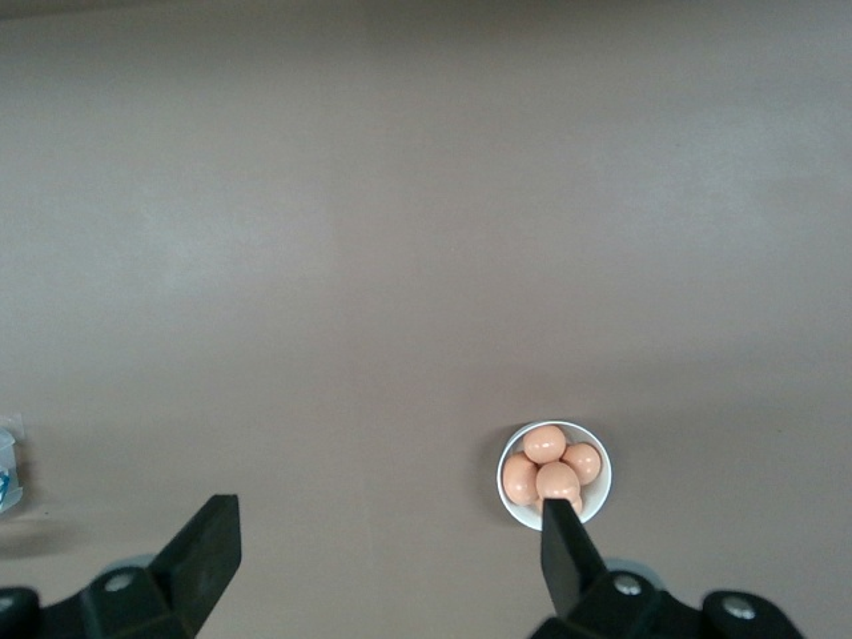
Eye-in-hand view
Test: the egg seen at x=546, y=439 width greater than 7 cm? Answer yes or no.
No
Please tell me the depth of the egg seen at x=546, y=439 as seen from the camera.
Approx. 52.3 cm
